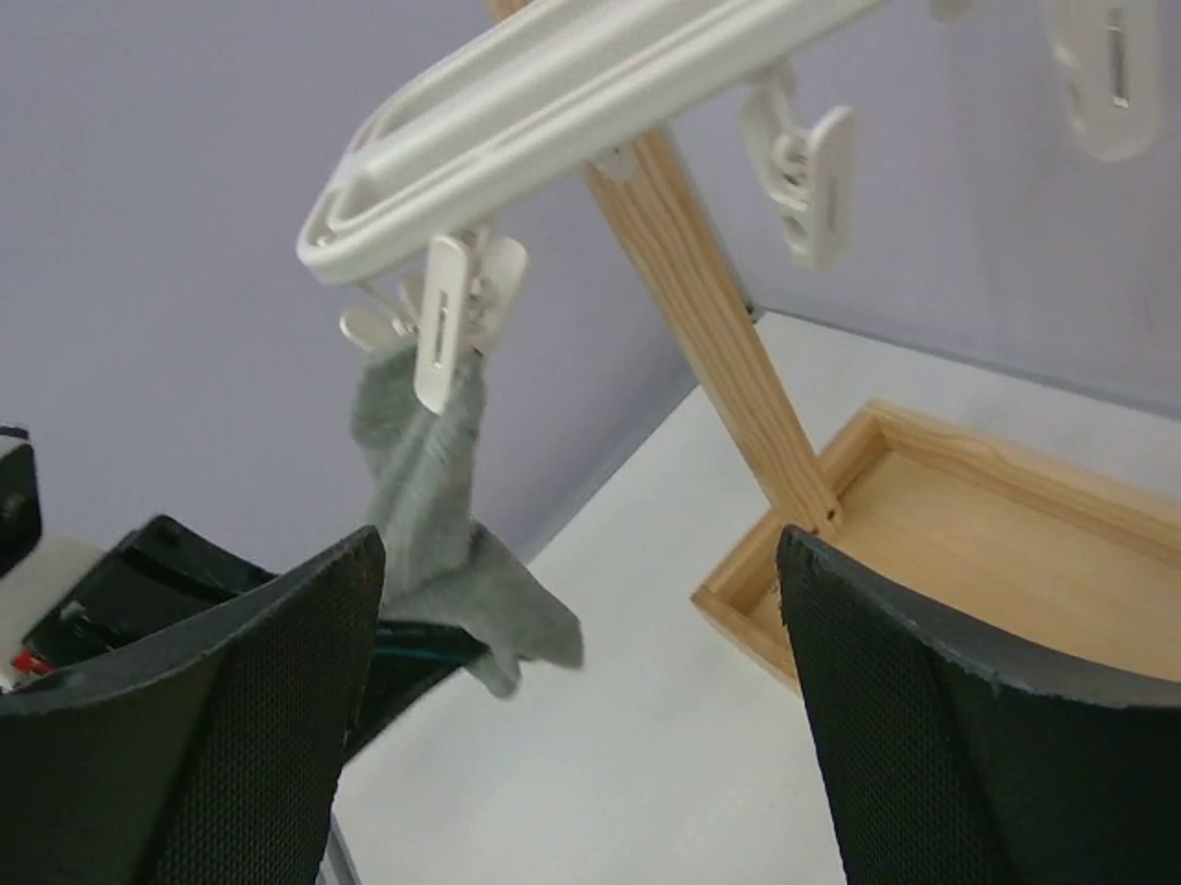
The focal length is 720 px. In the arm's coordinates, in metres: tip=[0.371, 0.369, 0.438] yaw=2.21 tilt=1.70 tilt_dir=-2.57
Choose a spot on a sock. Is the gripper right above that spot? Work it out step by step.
Sock: pixel (436, 500)
Going straight down, the gripper lands: below the picture
Error right in the picture ≈ -0.060 m
Error up in the picture ≈ 0.057 m
Picture right, in the arm's axes = (cos(yaw), sin(yaw)) = (cos(2.21), sin(2.21)) = (-0.597, 0.803)
Picture up, in the arm's axes = (-sin(yaw), cos(yaw)) = (-0.803, -0.597)
Move = error right × picture right + error up × picture up = -0.060 × (-0.597, 0.803) + 0.057 × (-0.803, -0.597) = (-0.010, -0.082) m
Goal = tip + move = (0.371, 0.369) + (-0.010, -0.082) = (0.361, 0.287) m
Distance to move = √((-0.010)² + (-0.082)²) = 0.083 m
Lined up (within 0.02 m)? 0.083 ≥ 0.02, so no
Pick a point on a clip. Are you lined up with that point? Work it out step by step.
Clip: pixel (451, 323)
Going straight down, the gripper lands: below the picture
Error right in the picture ≈ -0.027 m
Error up in the picture ≈ 0.074 m
Picture right, in the arm's axes = (cos(yaw), sin(yaw)) = (cos(2.21), sin(2.21)) = (-0.597, 0.803)
Picture up, in the arm's axes = (-sin(yaw), cos(yaw)) = (-0.803, -0.597)
Move = error right × picture right + error up × picture up = -0.027 × (-0.597, 0.803) + 0.074 × (-0.803, -0.597) = (-0.043, -0.066) m
Goal = tip + move = (0.371, 0.369) + (-0.043, -0.066) = (0.328, 0.303) m
Distance to move = √((-0.043)² + (-0.066)²) = 0.079 m
Lined up (within 0.02 m)? 0.079 ≥ 0.02, so no
